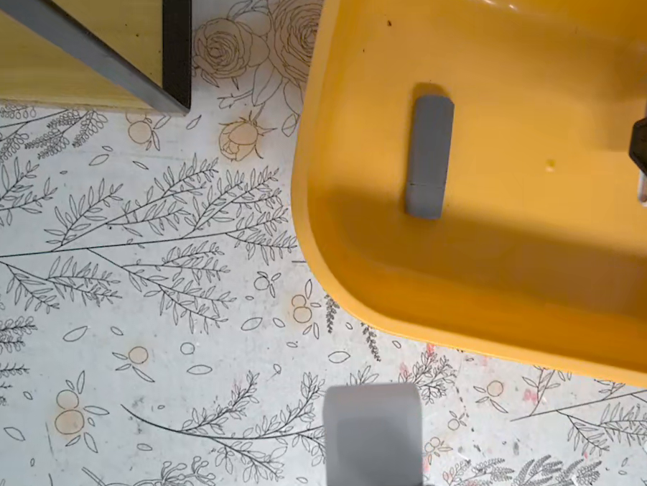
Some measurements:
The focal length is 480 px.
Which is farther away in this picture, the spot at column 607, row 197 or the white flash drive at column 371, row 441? the spot at column 607, row 197
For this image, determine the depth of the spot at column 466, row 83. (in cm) 22.5 cm
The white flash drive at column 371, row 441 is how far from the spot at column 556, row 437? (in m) 0.214 m
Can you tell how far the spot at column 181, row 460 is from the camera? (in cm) 23.9 cm
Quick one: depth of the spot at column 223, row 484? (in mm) 241 mm
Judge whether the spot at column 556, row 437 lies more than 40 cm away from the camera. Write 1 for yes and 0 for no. 0
